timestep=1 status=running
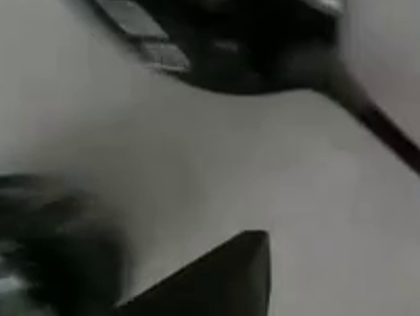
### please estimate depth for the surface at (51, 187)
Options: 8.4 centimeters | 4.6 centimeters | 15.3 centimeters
15.3 centimeters

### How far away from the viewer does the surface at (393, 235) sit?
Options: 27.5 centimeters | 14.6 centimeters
14.6 centimeters

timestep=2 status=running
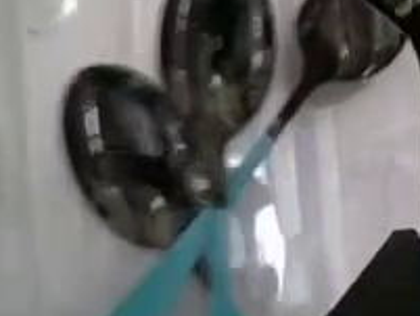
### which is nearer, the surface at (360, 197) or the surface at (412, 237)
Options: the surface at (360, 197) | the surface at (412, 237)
the surface at (412, 237)

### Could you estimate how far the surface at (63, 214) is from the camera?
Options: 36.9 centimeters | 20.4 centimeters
20.4 centimeters

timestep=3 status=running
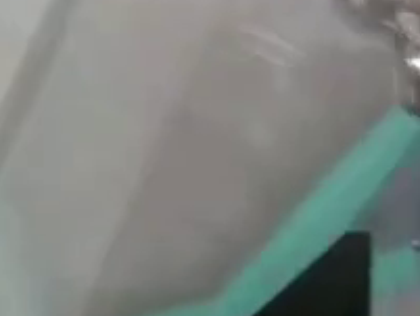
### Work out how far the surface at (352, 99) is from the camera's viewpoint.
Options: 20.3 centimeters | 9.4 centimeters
20.3 centimeters

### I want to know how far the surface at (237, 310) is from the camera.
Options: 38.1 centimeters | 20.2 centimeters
20.2 centimeters

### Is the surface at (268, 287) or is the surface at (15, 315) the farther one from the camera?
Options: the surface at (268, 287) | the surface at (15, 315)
the surface at (15, 315)

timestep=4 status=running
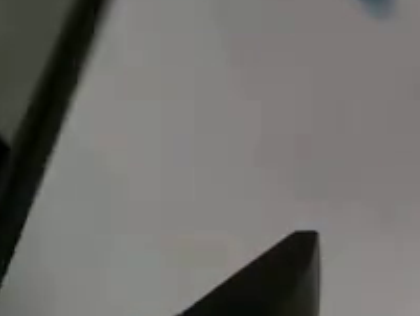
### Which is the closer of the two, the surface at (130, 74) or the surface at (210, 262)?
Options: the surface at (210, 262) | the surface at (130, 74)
the surface at (210, 262)

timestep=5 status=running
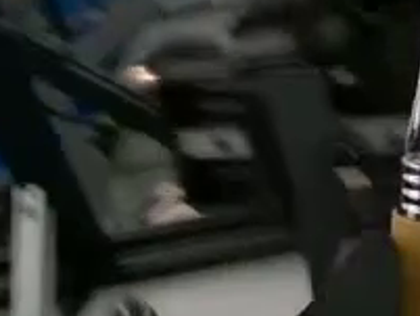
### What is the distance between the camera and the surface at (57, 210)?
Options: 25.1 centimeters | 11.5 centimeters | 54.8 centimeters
54.8 centimeters

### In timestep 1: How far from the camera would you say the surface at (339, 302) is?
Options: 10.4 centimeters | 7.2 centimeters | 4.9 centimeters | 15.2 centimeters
15.2 centimeters

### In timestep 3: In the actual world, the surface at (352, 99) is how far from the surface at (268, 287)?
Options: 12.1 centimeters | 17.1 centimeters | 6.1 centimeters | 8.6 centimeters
6.1 centimeters

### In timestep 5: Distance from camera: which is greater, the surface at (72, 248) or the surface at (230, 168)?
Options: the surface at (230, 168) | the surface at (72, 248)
the surface at (72, 248)

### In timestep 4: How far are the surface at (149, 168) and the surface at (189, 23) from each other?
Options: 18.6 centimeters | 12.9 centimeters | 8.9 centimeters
8.9 centimeters

